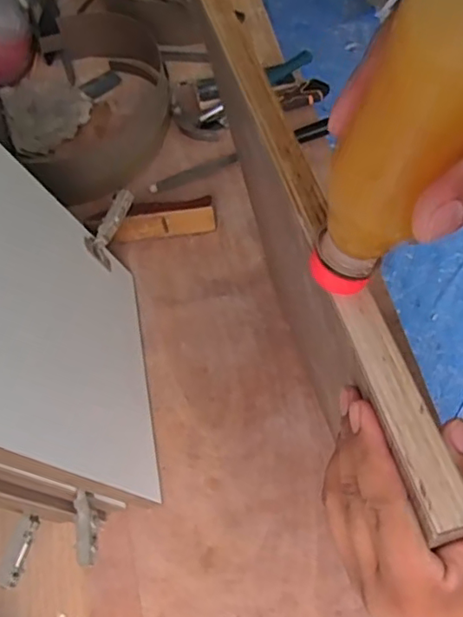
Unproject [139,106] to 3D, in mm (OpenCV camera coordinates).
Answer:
(-163, -358, 1048)

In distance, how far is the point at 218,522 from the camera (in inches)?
25.79

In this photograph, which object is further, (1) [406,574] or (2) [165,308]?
(2) [165,308]

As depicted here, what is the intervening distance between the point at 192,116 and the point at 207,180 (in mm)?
140

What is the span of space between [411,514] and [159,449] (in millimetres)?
510

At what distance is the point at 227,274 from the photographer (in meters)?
0.838

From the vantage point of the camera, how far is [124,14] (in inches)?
43.42

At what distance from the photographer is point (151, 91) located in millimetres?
1066

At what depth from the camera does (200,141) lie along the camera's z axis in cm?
96.9

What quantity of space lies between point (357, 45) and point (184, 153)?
1336 mm

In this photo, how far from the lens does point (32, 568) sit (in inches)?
25.50

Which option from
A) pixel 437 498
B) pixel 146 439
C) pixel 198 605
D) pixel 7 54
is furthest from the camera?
pixel 7 54

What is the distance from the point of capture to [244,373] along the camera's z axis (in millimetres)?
756

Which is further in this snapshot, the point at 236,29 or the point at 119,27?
the point at 119,27

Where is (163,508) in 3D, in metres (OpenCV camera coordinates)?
(-0.081, 0.238, 0.667)

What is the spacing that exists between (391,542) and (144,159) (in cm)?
86.1

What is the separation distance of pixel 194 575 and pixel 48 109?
0.848 meters

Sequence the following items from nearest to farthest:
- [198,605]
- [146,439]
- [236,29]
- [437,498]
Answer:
[437,498], [236,29], [198,605], [146,439]

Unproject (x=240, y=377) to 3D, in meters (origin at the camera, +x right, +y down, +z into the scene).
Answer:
(0.012, 0.093, 0.755)

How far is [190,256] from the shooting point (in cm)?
86.0

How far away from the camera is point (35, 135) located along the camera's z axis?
103.4cm

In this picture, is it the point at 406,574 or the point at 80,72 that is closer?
the point at 406,574

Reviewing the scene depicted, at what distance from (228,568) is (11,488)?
0.256 m
